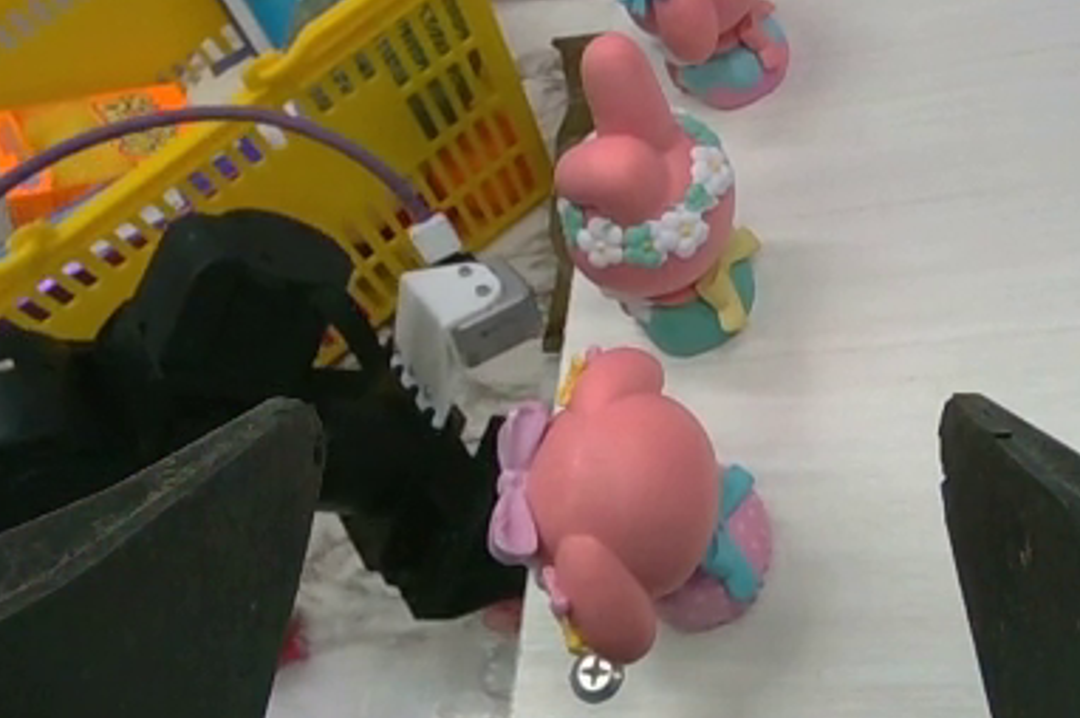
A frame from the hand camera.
The red-and-pink toy @ (640, 530) measures 4.0 cm across.
The distance from the camera to the red-and-pink toy @ (640, 530) is 19.8 cm.
